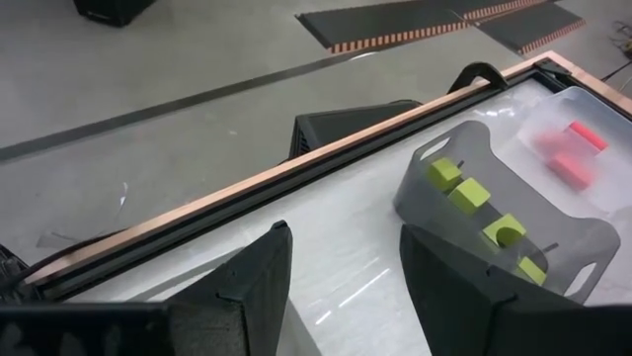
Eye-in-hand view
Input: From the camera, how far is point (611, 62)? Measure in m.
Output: The camera is 2.637 m from point (611, 62).
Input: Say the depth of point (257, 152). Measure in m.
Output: It's about 1.495 m away.
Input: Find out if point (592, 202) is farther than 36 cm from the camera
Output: Yes
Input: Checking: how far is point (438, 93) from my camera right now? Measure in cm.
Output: The camera is 198.8 cm from point (438, 93).
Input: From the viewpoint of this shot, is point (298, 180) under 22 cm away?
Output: No
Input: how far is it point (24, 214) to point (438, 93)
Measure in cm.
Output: Somewhere around 211.6 cm.
